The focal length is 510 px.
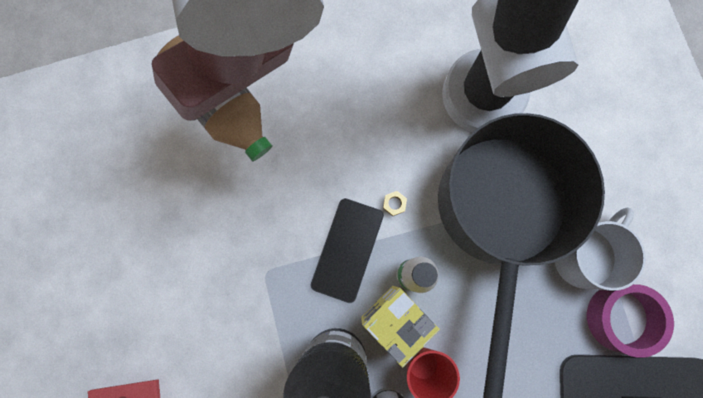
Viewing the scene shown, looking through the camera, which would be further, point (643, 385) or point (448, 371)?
point (643, 385)

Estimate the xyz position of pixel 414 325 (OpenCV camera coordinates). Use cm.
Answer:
(7.6, 15.4, 62.0)

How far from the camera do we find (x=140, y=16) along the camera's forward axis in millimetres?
1632

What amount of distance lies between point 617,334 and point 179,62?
27.11 inches

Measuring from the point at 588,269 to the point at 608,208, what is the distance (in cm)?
10.0

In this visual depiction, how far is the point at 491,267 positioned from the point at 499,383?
20.0cm

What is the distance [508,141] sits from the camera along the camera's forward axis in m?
0.778

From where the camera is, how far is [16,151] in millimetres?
787

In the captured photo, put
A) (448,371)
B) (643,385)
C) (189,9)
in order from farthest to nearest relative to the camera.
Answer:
(643,385) > (448,371) > (189,9)

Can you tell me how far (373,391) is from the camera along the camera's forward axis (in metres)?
0.730

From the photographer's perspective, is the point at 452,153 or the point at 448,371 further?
the point at 452,153

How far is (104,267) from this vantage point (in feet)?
2.493

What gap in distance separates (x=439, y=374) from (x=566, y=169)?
345mm

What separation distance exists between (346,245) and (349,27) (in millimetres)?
348

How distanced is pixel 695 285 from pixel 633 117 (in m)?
0.266

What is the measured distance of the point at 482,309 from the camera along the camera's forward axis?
745mm

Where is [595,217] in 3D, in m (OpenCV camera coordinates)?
(0.315, 0.024, 0.657)

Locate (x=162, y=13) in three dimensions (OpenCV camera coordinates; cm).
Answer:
(-60.9, -59.5, 163.2)

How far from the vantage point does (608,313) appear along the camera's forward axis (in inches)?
27.42

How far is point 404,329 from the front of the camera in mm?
619

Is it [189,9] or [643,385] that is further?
[643,385]

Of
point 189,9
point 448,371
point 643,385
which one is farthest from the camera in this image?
point 643,385

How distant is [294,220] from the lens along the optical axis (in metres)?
0.768
